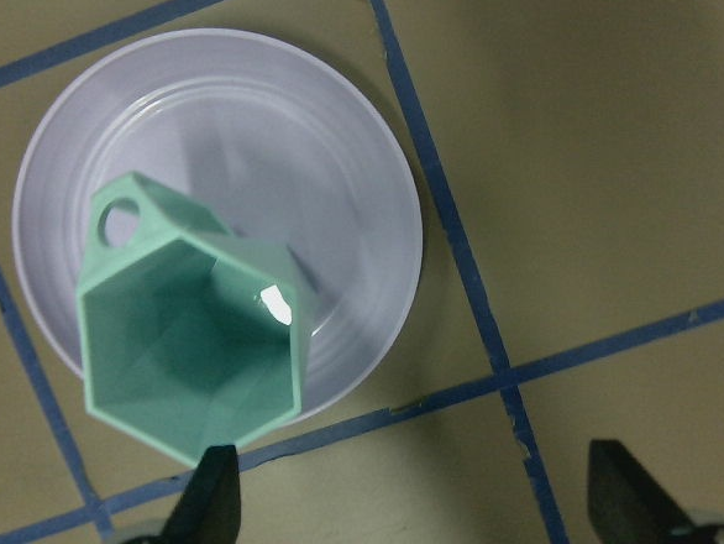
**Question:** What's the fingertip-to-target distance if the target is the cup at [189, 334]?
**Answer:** About 0.156m.

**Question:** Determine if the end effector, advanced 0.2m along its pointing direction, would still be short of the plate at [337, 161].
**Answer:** No.

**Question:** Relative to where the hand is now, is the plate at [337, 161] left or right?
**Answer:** Looks like left.

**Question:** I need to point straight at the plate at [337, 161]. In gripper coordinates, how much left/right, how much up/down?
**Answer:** Move the gripper 0.027m to the left and 0.087m up.

